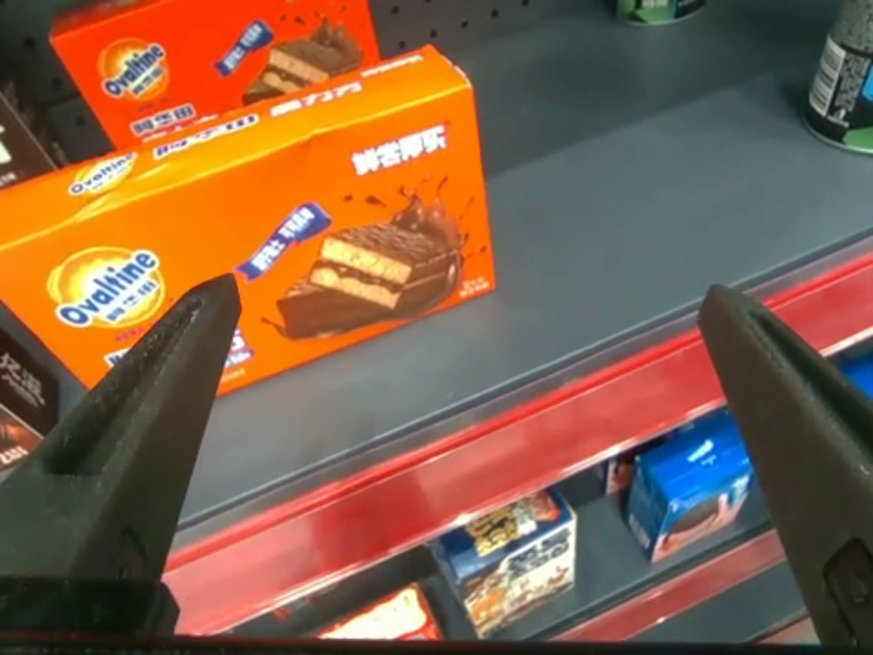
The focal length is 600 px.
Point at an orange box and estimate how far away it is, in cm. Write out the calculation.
Position in the image: (315, 193)
Edges: (21, 321), (480, 167)
Size in pixels = √((480 - 21)² + (321 - 167)²) = 484 px
True size ≈ 17.5 cm
Distance from the camera = focal length · true size / size in pixels = 600 · 17.5 / 484 = 21.7 cm
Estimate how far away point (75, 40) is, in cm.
31.9
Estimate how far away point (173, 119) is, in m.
0.366
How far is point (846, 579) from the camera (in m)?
0.080
